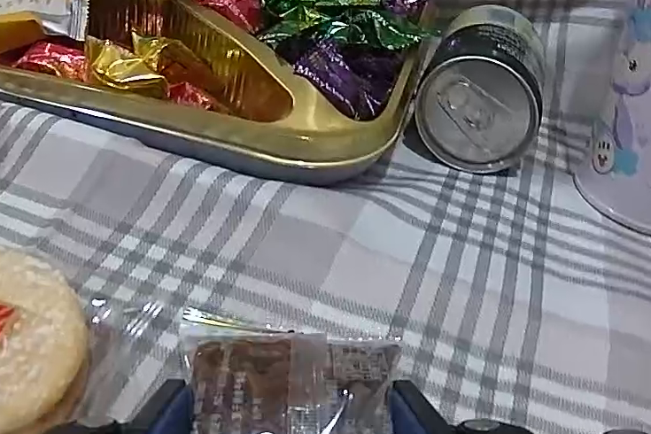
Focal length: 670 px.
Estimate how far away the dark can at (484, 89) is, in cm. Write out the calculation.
Actual span ≈ 5.4 cm
Edges: (421, 73), (543, 104)
Span in the image = √((543 - 421)² + (104 - 73)²) = 126 px
Depth = focal length · actual span / span in the image = 670 · 5.4 / 126 = 28.7 cm
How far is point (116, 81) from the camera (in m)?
0.25
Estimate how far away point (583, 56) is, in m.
0.32
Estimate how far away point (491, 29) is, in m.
0.28
